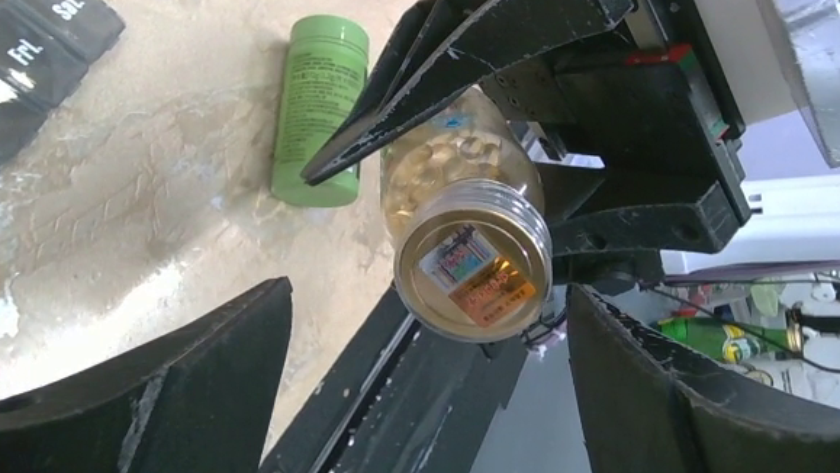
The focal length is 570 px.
Need to know the nearer one: the bottle @ (327,54) or the lid @ (472,261). -> the lid
How broad is the lid @ (472,261)? Answer in meters. -> approx. 0.040 meters
Now find how far the bottle @ (327,54) is from the lid @ (472,261). Answer in meters. -> approx. 0.223 meters
